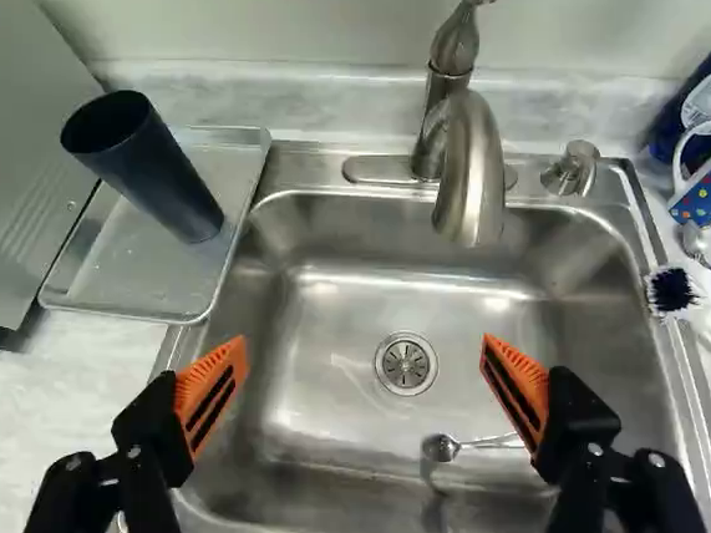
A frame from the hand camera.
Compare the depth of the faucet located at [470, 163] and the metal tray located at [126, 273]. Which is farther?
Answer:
the metal tray
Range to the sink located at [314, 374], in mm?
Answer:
approximately 541 millimetres
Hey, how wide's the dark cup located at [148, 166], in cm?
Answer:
approximately 8.1 centimetres
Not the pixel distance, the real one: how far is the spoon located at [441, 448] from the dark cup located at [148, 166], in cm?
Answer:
approximately 55.3 centimetres
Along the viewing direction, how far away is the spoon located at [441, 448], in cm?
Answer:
approximately 48.4 centimetres
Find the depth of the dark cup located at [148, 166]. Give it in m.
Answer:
approximately 0.293 metres
